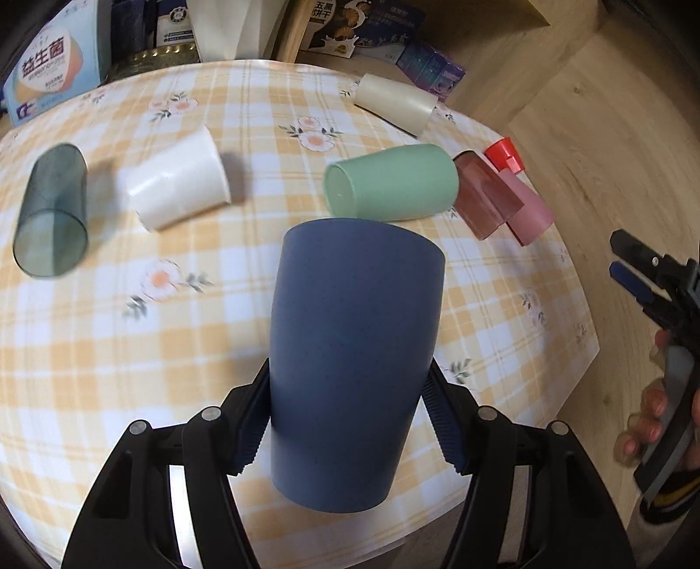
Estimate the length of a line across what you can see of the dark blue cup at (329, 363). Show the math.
Actual size ≈ 5.6 cm
Endpoints: (269, 355), (426, 377)
Apparent size = √((426 - 269)² + (377 - 355)²) = 159 px
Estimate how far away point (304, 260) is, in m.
0.084
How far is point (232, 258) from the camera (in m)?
0.178
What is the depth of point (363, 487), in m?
0.078
